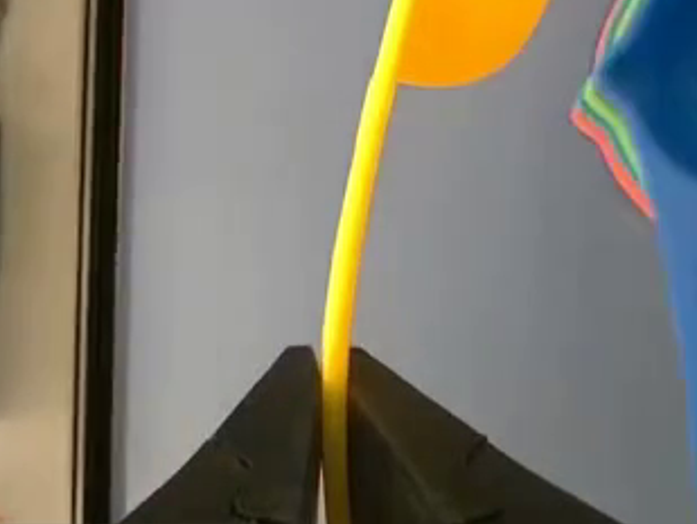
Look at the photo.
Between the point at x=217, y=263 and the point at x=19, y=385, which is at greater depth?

The point at x=19, y=385 lies farther out.

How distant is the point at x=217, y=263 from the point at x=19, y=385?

Close to 2455 mm.

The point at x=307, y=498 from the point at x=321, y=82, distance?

It's about 272 mm.

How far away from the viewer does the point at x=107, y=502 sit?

Maybe 424 mm.

